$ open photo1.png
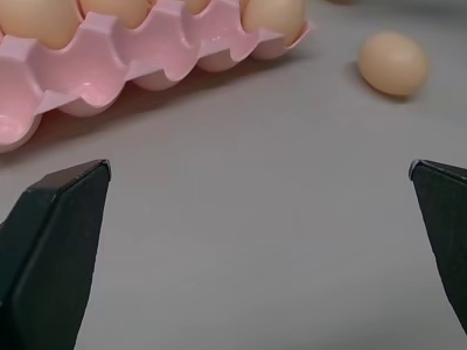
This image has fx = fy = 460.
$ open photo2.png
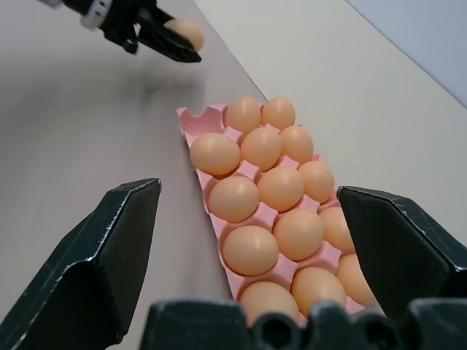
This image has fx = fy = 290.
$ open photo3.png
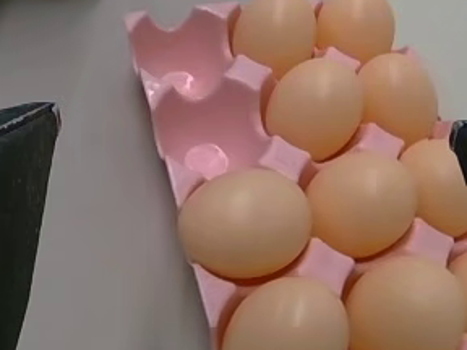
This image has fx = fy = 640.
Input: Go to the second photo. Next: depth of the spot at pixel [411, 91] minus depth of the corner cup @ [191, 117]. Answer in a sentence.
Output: Depth difference is 203 millimetres.
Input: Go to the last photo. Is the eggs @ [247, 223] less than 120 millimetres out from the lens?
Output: no
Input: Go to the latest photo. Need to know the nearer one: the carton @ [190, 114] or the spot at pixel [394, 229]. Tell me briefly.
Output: Closer: the spot at pixel [394, 229]
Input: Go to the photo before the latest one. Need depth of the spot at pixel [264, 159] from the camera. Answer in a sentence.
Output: I'd say 267 millimetres.
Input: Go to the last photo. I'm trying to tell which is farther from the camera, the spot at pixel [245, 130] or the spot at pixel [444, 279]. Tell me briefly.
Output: The spot at pixel [245, 130].
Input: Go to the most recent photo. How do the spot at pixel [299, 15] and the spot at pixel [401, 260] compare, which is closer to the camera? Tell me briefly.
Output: The spot at pixel [401, 260], it seems.
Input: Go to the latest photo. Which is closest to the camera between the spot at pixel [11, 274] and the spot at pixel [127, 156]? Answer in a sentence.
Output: It looks like the spot at pixel [11, 274] is nearer.
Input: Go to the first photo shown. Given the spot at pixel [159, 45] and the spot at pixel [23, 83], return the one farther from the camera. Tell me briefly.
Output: The spot at pixel [159, 45], by depth.
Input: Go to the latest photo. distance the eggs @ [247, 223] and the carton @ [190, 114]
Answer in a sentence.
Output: I get 81 millimetres.
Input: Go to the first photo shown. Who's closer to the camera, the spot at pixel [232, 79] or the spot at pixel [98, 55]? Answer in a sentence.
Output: The spot at pixel [98, 55] is closer to the camera.
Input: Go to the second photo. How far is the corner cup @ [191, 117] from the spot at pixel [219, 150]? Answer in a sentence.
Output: It comes to 74 millimetres.
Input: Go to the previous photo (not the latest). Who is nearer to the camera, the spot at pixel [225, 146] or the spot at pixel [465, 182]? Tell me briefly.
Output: The spot at pixel [225, 146], I think.
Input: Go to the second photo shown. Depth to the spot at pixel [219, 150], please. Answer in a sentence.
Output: Its depth is about 244 millimetres.
